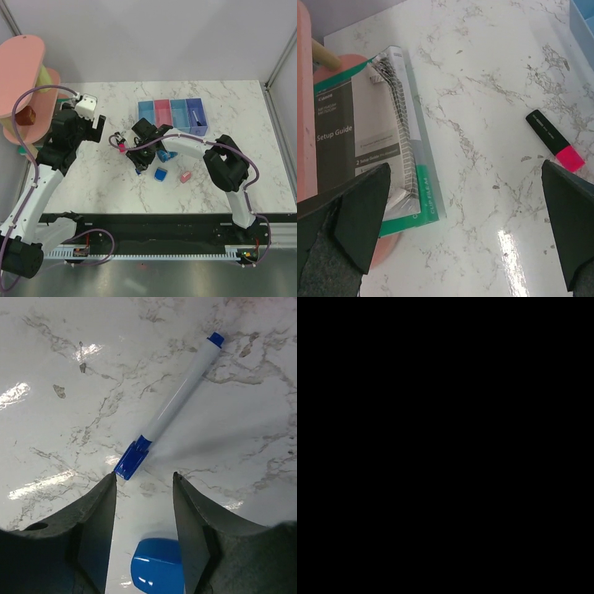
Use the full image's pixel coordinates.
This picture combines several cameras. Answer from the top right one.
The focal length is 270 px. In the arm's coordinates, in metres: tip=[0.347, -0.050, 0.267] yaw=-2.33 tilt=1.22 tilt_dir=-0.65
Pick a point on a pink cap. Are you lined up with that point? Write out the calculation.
Pink cap: at (570, 159)
Where the gripper would land if lowered vertically: (517, 203)
Error right in the picture ≈ 0.078 m
Error up in the picture ≈ 0.056 m
Picture right, in the arm's axes = (cos(yaw), sin(yaw)) = (cos(-2.33), sin(-2.33)) = (-0.688, -0.725)
Picture up, in the arm's axes = (-sin(yaw), cos(yaw)) = (0.725, -0.688)
Move = error right · picture right + error up · picture up = 0.078 · (-0.688, -0.725) + 0.056 · (0.725, -0.688) = (-0.013, -0.095) m
Goal = tip + move = (0.347, -0.050) + (-0.013, -0.095) = (0.334, -0.145) m
Distance to move = √((-0.013)² + (-0.095)²) = 0.096 m
Lined up (within 0.02 m)? 0.096 ≥ 0.02, so no
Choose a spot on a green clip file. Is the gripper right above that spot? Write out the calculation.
Green clip file: at (377, 135)
Where the gripper would land if lowered vertically: (517, 203)
Error right in the picture ≈ -0.205 m
Error up in the picture ≈ 0.104 m
Picture right, in the arm's axes = (cos(yaw), sin(yaw)) = (cos(-2.33), sin(-2.33)) = (-0.688, -0.725)
Picture up, in the arm's axes = (-sin(yaw), cos(yaw)) = (0.725, -0.688)
Move = error right · picture right + error up · picture up = -0.205 · (-0.688, -0.725) + 0.104 · (0.725, -0.688) = (0.216, 0.077) m
Goal = tip + move = (0.347, -0.050) + (0.216, 0.077) = (0.563, 0.027) m
Distance to move = √(0.216² + 0.077²) = 0.229 m
Lined up (within 0.02 m)? 0.229 ≥ 0.02, so no
